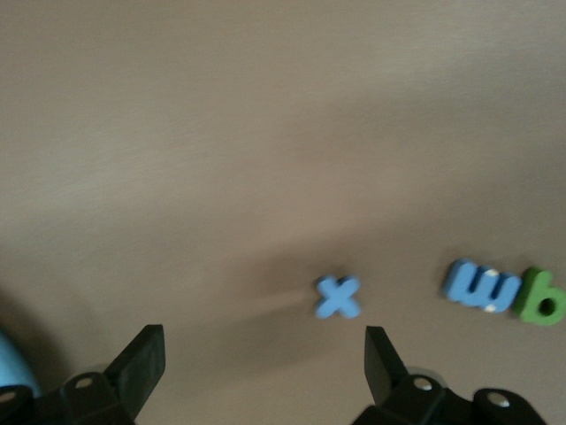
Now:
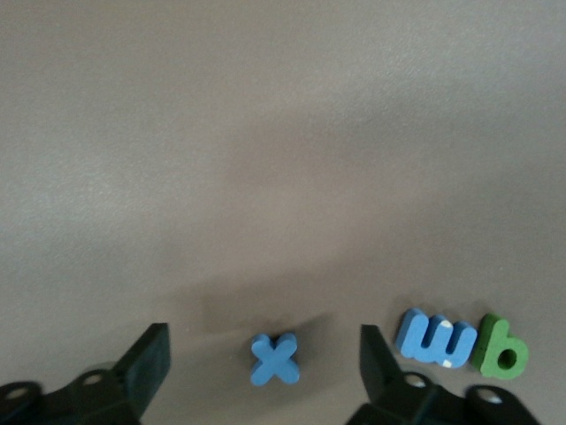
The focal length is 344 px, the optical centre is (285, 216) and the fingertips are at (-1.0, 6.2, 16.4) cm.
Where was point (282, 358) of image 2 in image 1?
[345, 295]
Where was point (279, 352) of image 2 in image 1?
[343, 290]
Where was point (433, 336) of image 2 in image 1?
[479, 283]
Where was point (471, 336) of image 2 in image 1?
[515, 285]
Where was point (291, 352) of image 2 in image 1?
[354, 290]
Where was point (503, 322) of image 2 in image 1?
[546, 274]
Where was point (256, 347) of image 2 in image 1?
[321, 286]
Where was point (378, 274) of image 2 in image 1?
[431, 226]
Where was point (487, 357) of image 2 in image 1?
[528, 304]
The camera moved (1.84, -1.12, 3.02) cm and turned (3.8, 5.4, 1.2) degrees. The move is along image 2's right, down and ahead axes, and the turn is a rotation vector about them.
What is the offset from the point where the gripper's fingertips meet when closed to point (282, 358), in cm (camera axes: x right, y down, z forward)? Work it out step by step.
In image 1: (345, 295)
Lens distortion: small
Without the rotation = (345, 295) rotated by (-3.8, -5.4, -1.2) degrees = (315, 317)
Parallax in y = 317 − 358 = -41 px
Pixels from centre = 317 − 216 = 101 px
Depth = (focal length × move down − pixels from centre × move ahead) ÷ parallax = (344 × (-1.12) − 101 × 3.02) ÷ (-41) = (-385.28 − 305.02) ÷ (-41) = -690.3 ÷ (-41) = 16.8 cm
Right of the camera = (x − centre x) × depth ÷ focal length = (282 − 285) × 16.8 ÷ 344 = -0.1 cm
Down from the camera = (y − centre y) × depth ÷ focal length = (358 − 216) × 16.8 ÷ 344 = 6.9 cm
Offset = (right, down, depth) − fingertips = (-0.1, 6.9, 16.8) − (-1.0, 6.2, 16.4) = (0.9, 0.7, 0.4) cm
Between the fingers? yes
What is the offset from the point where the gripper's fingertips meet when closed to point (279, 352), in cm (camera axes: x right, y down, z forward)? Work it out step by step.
In image 1: (343, 290)
Lens distortion: small
Without the rotation = (343, 290) rotated by (-3.8, -5.4, -1.2) degrees = (313, 312)
Parallax in y = 312 − 352 = -40 px
Pixels from centre = 312 − 216 = 96 px
Depth = (focal length × move down − pixels from centre × move ahead) ÷ parallax = (344 × (-1.12) − 96 × 3.02) ÷ (-40) = (-385.28 − 289.92) ÷ (-40) = -675.2 ÷ (-40) = 16.9 cm
Right of the camera = (x − centre x) × depth ÷ focal length = (279 − 285) × 16.9 ÷ 344 = -0.3 cm
Down from the camera = (y − centre y) × depth ÷ focal length = (352 − 216) × 16.9 ÷ 344 = 6.7 cm
Offset = (right, down, depth) − fingertips = (-0.3, 6.7, 16.9) − (-1.0, 6.2, 16.4) = (0.7, 0.5, 0.5) cm
Between the fingers? yes
